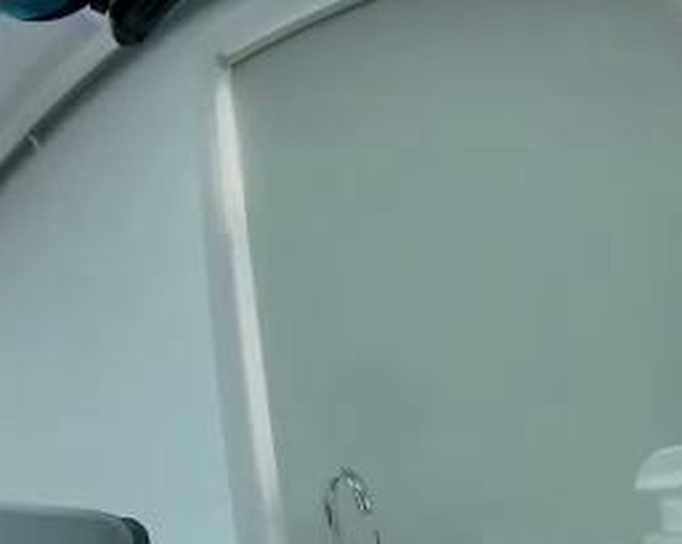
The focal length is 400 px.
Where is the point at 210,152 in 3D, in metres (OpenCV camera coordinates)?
(-0.394, -0.386, 1.262)

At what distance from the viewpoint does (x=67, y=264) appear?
4.259 feet

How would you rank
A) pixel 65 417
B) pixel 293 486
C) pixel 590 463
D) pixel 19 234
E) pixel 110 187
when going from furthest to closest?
pixel 19 234 > pixel 110 187 > pixel 65 417 > pixel 293 486 > pixel 590 463

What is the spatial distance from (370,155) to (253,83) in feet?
2.07

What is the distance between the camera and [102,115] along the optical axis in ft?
5.15

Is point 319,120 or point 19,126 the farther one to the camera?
point 19,126

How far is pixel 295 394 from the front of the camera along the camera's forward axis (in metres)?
0.98

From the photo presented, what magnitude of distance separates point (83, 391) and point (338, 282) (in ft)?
2.75

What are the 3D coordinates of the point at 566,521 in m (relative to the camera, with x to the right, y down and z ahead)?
(0.492, 0.481, 0.661)

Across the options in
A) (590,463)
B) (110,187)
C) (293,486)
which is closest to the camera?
(590,463)

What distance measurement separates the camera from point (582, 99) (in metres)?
1.04

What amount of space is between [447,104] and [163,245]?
88.4 centimetres

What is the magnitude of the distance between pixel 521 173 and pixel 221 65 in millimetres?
1208

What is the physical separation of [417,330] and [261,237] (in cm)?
55.0

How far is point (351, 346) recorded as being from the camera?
975 mm

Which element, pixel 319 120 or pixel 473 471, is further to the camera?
pixel 319 120

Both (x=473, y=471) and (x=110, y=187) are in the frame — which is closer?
(x=473, y=471)

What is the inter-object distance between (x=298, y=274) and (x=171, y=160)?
567mm

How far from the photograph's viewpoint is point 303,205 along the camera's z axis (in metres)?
1.19

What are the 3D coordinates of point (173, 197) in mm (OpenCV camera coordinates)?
(-483, -237, 1167)

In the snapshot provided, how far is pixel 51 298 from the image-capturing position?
1280mm

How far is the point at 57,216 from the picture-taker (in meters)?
1.45

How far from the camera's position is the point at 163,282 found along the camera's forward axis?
3.462ft
